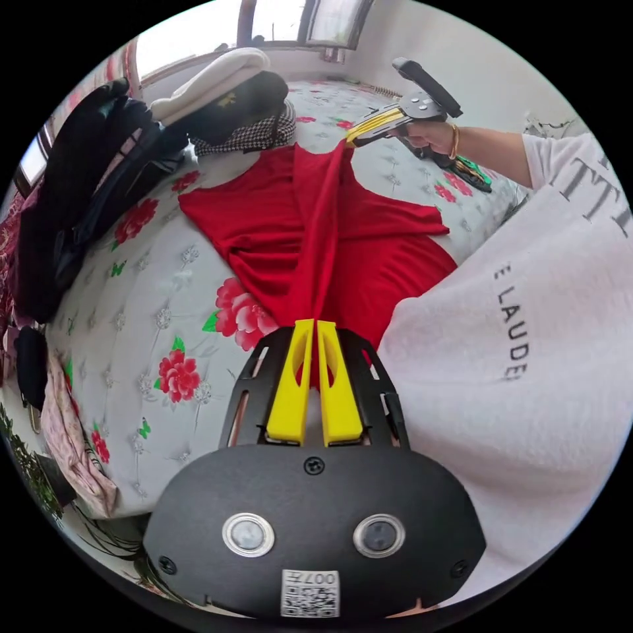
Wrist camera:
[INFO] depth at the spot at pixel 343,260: 313 millimeters
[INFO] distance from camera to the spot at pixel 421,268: 321 millimeters
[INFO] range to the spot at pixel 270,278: 286 millimeters
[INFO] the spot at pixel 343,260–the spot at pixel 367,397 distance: 278 millimeters
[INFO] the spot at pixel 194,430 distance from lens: 227 millimeters
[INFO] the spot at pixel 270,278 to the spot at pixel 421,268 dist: 283 millimeters
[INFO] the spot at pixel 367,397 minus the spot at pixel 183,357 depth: -184 millimeters
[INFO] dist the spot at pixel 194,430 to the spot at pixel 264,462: 292 millimeters
